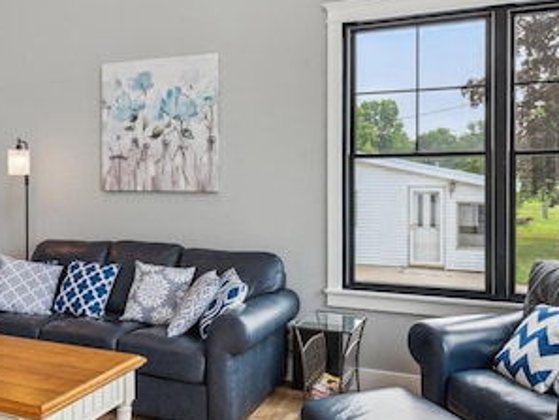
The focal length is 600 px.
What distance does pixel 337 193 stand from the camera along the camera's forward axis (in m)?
3.93

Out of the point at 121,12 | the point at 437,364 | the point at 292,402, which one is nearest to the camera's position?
the point at 437,364

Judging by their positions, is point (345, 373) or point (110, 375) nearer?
point (110, 375)

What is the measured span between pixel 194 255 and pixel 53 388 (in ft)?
5.86

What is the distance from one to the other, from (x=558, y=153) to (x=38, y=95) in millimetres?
3796

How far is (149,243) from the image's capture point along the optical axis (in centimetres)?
419

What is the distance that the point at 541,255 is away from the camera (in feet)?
12.0

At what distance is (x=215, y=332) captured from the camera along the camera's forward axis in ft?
10.2

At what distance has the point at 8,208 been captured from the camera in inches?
193

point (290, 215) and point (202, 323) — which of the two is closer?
point (202, 323)

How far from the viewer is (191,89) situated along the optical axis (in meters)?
4.22

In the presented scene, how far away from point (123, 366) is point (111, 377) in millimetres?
99

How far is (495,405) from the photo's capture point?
2589 mm

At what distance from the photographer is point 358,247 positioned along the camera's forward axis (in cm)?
400

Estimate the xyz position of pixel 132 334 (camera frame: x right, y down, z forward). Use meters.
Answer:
(-0.84, 0.71, 3.34)

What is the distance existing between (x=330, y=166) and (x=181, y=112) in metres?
1.17

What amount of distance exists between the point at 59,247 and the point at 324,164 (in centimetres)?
205

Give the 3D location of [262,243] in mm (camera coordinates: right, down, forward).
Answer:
(-130, 232, 4130)

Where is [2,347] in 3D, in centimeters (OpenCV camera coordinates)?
(-139, 69, 288)

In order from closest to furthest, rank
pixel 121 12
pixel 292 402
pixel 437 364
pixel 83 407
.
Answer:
pixel 83 407 < pixel 437 364 < pixel 292 402 < pixel 121 12

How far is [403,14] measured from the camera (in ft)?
12.4

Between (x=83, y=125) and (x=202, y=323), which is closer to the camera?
(x=202, y=323)

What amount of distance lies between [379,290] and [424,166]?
0.84m
